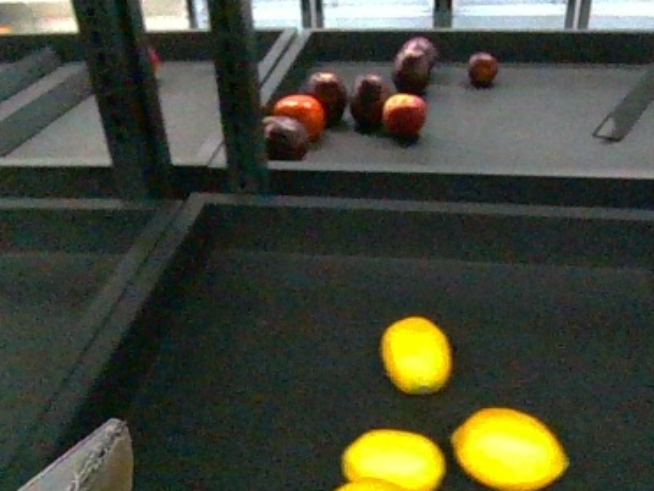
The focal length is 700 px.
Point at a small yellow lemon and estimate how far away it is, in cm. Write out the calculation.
Pixel: (405, 460)
Edges: (351, 447), (443, 474)
Size in the image = sqrt((443 - 351)**2 + (474 - 447)**2) = 96 px
Physical size ~ 8.1 cm
Distance from the camera = focal length * physical size / size in the image = 700 * 8.1 / 96 = 59.1 cm
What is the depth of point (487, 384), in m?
0.73
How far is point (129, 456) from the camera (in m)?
0.10
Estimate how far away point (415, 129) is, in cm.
114.1
